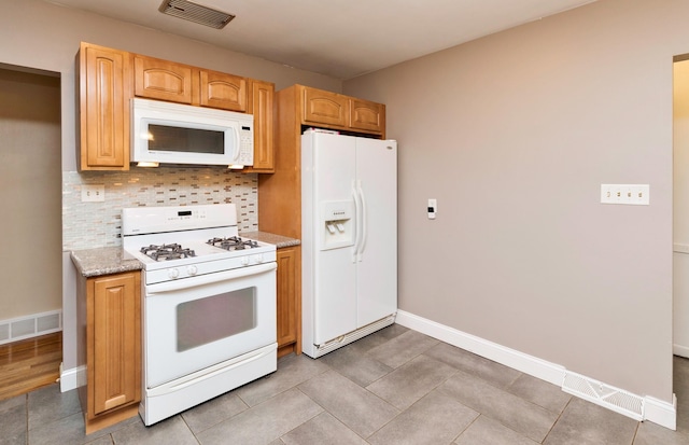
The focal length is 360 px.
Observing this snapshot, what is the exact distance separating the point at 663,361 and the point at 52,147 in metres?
4.67

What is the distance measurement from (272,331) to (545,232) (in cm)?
201

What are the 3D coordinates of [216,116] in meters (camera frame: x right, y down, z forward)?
(-0.91, -0.75, 2.55)

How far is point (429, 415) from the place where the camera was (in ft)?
6.87

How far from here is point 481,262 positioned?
2.82 meters

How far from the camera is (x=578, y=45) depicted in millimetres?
2254

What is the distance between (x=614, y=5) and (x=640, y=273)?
1581 millimetres

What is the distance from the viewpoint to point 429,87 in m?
3.10

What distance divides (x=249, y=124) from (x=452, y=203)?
5.71 feet

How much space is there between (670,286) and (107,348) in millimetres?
3113

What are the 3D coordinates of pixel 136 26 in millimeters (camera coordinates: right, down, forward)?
(-1471, -1383, 2531)

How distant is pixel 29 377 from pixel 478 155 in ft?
11.8

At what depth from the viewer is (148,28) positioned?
8.48ft

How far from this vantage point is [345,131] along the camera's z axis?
3225 mm

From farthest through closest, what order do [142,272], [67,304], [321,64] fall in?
1. [321,64]
2. [67,304]
3. [142,272]

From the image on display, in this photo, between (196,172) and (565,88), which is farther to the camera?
(196,172)

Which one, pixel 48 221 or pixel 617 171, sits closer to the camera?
pixel 617 171

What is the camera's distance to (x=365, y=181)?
301cm

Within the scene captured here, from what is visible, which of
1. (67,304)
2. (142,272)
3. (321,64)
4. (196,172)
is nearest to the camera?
(142,272)

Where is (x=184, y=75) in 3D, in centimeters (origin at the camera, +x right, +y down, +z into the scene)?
(-107, -98, 241)

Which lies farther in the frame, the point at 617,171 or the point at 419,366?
the point at 419,366

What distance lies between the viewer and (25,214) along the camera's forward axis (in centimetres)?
300

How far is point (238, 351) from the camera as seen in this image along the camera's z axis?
232 centimetres
